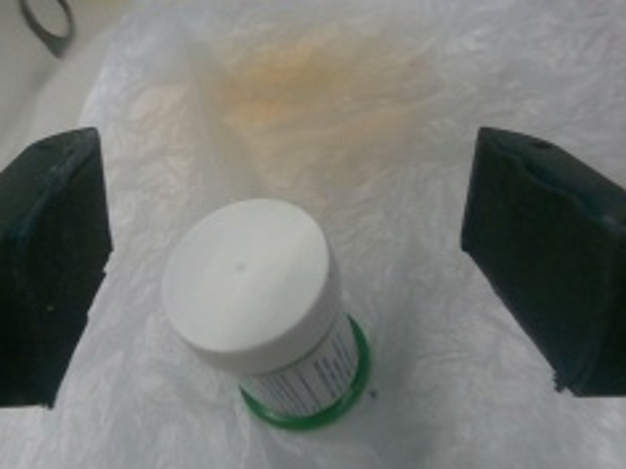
Operator: Which of these is closer to the viewer: the surface at (x=83, y=250) or the plastic bag near (x=515, y=59)?
Robot: The surface at (x=83, y=250).
Operator: Tell me the distance from the camera to the white-capped bottle near (x=266, y=311).
Robot: 0.121 m.
Operator: Between the white-capped bottle near (x=266, y=311) and the plastic bag near (x=515, y=59), how far is it?
Robot: 0.158 m.
Operator: camera to the surface at (x=202, y=369) distance pls
Robot: 0.177 m.
Operator: Depth ordering question: the surface at (x=287, y=46) in front of the surface at (x=30, y=231) relative to the camera? True or false?
Robot: False.
Operator: Which is at less depth: the surface at (x=396, y=319) or the surface at (x=232, y=72)?
Robot: The surface at (x=396, y=319).
Operator: Work out how far the surface at (x=30, y=231) is from the surface at (x=232, y=72).
Robot: 0.204 m.
